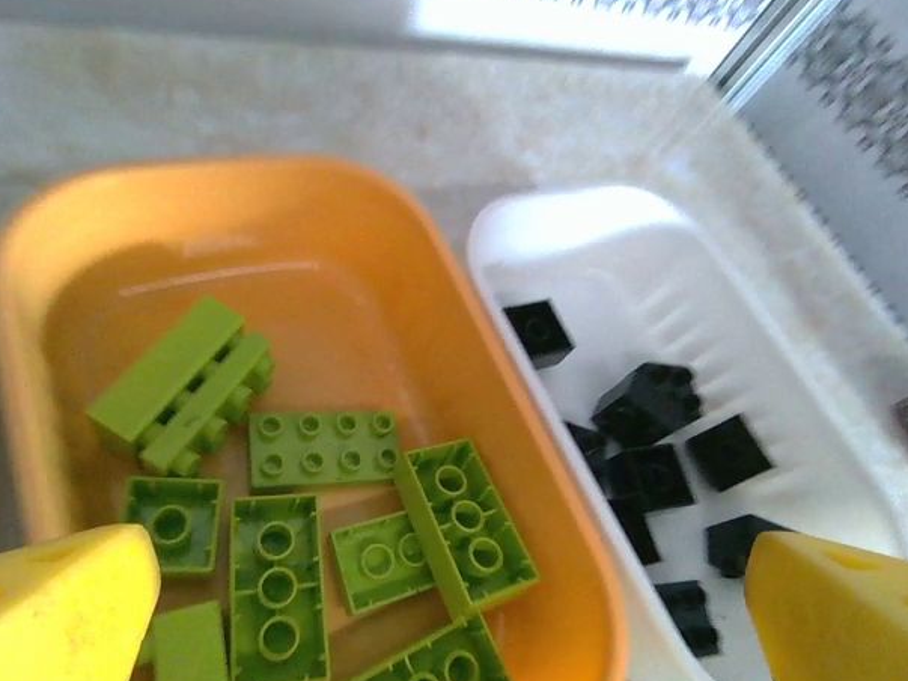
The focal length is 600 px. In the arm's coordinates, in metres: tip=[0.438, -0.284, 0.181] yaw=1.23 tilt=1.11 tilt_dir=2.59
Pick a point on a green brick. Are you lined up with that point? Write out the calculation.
Green brick: pixel (381, 561)
Going straight down, the gripper lands at: (293, 660)
Offset right in the picture ~ 0.030 m
Offset up in the picture ~ 0.038 m
Picture right, in the arm's axes = (cos(yaw), sin(yaw)) = (cos(1.23), sin(1.23)) = (0.334, 0.942)
Picture up, in the arm's axes = (-sin(yaw), cos(yaw)) = (-0.942, 0.334)
Move = offset right * picture right + offset up * picture up = 0.030 * (0.334, 0.942) + 0.038 * (-0.942, 0.334) = (-0.026, 0.041) m
Target = tip + move = (0.438, -0.284) + (-0.026, 0.041) = (0.412, -0.243) m
Distance to move = sqrt((-0.026)**2 + 0.041**2) = 0.049 m
Lined up (within 0.02 m)? 0.049 >= 0.02, so no
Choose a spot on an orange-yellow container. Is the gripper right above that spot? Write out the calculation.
Orange-yellow container: pixel (333, 264)
Going straight down, the gripper lands at: (293, 660)
Offset right in the picture ~ -0.007 m (as if seen from straight overhead; perspective puts the point's pixel right of the landing spot)
Offset up in the picture ~ 0.178 m
Picture right, in the arm's axes = (cos(yaw), sin(yaw)) = (cos(1.23), sin(1.23)) = (0.334, 0.942)
Picture up, in the arm's axes = (-sin(yaw), cos(yaw)) = (-0.942, 0.334)
Move = offset right * picture right + offset up * picture up = -0.007 * (0.334, 0.942) + 0.178 * (-0.942, 0.334) = (-0.170, 0.053) m
Target = tip + move = (0.438, -0.284) + (-0.170, 0.053) = (0.268, -0.231) m
Distance to move = sqrt((-0.170)**2 + 0.053**2) = 0.178 m
Lined up (within 0.02 m)? 0.178 >= 0.02, so no
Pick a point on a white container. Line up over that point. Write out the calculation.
White container: pixel (631, 274)
Going straight down, the gripper lands at: (293, 660)
Offset right in the picture ~ 0.171 m
Offset up in the picture ~ 0.221 m
Picture right, in the arm's axes = (cos(yaw), sin(yaw)) = (cos(1.23), sin(1.23)) = (0.334, 0.942)
Picture up, in the arm's axes = (-sin(yaw), cos(yaw)) = (-0.942, 0.334)
Move = offset right * picture right + offset up * picture up = 0.171 * (0.334, 0.942) + 0.221 * (-0.942, 0.334) = (-0.151, 0.235) m
Target = tip + move = (0.438, -0.284) + (-0.151, 0.235) = (0.287, -0.049) m
Distance to move = sqrt((-0.151)**2 + 0.235**2) = 0.279 m
Lined up to begin with (within 0.02 m)? 0.279 >= 0.02, so no
